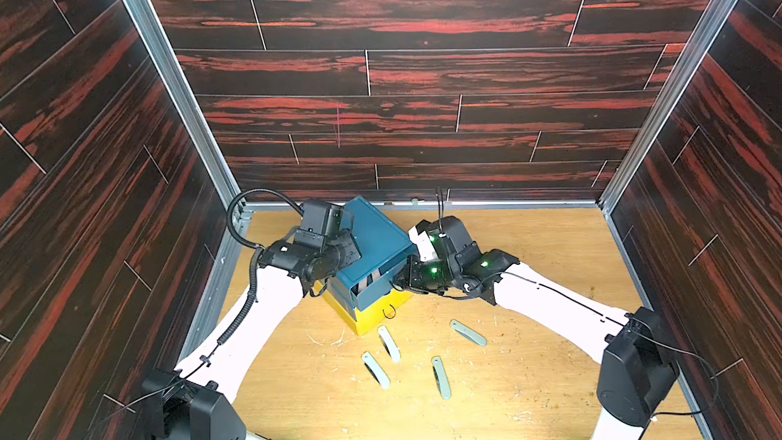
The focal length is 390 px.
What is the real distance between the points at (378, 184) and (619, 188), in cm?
74.1
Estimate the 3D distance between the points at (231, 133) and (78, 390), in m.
0.679
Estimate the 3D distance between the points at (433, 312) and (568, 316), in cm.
50.4
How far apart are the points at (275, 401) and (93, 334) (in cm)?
36.8
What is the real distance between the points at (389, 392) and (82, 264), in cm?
63.9
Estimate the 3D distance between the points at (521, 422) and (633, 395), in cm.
42.6
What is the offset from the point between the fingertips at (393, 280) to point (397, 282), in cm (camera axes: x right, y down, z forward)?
0.9, 0.1, -2.2
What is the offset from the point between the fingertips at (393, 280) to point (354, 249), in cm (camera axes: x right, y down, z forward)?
-7.1, -6.8, -9.6
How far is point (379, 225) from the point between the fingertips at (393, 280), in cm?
14.5
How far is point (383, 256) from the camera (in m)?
0.827
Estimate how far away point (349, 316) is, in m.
0.898
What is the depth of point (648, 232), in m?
1.060
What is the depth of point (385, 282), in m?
0.833
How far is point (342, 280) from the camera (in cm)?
79.5
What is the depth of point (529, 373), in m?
0.897
